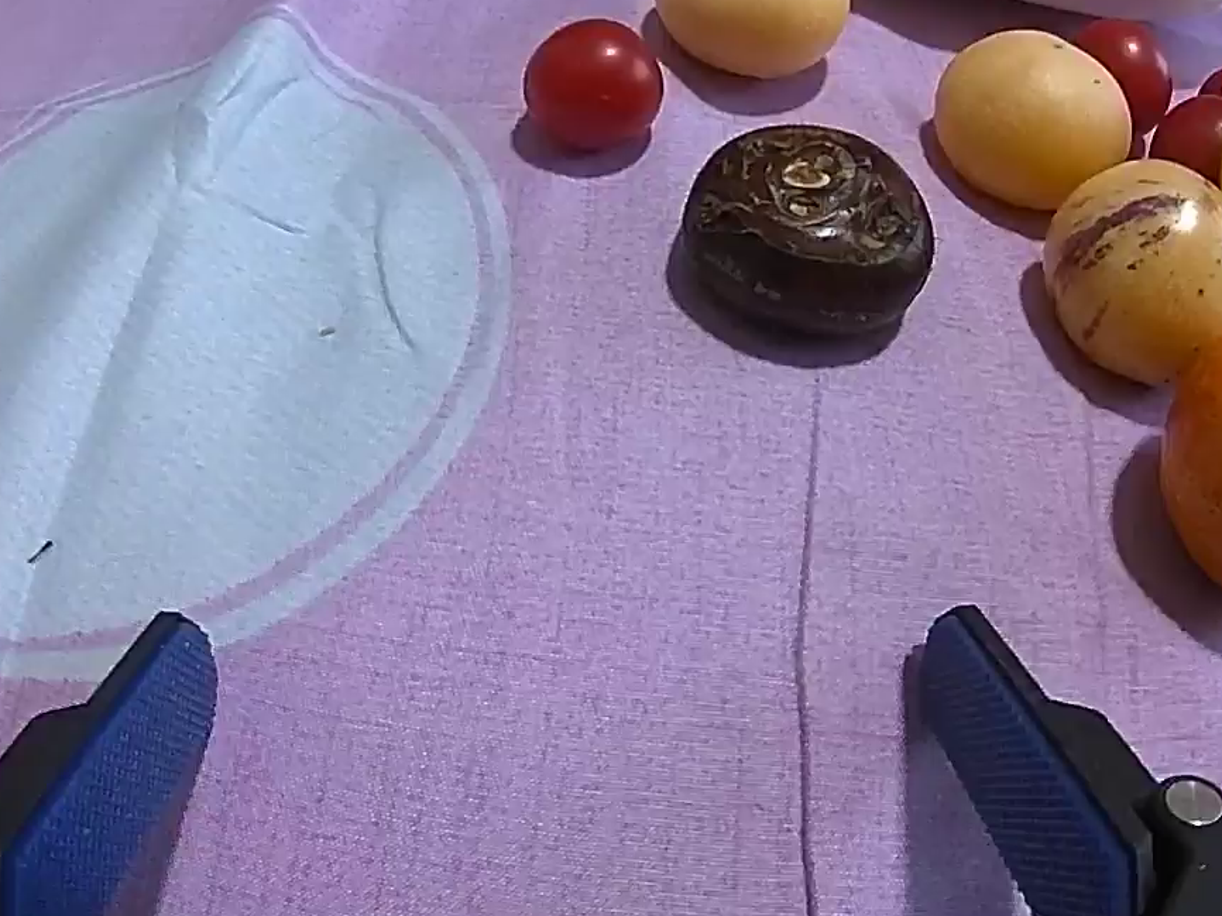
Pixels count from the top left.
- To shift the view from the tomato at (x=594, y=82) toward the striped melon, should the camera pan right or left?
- right
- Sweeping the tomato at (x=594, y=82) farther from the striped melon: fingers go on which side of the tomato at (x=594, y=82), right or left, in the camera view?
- right
